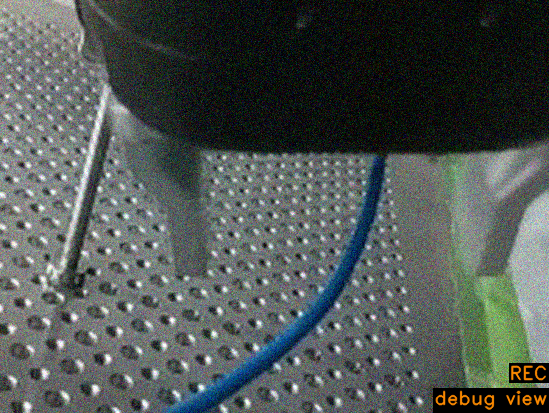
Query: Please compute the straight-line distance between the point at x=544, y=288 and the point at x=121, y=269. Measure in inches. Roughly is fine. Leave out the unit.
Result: 11
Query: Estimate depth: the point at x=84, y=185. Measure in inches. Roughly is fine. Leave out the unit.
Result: 14
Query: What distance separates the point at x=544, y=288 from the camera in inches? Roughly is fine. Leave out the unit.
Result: 22
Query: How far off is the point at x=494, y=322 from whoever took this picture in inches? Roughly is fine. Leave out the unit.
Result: 19
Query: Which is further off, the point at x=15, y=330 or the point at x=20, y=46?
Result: point at x=20, y=46
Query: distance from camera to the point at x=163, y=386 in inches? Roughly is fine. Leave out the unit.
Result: 13
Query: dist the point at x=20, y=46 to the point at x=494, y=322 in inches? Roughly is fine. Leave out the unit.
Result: 15
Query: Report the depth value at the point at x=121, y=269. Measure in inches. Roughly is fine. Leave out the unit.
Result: 16
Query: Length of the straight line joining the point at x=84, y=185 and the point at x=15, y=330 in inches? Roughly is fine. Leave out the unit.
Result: 3
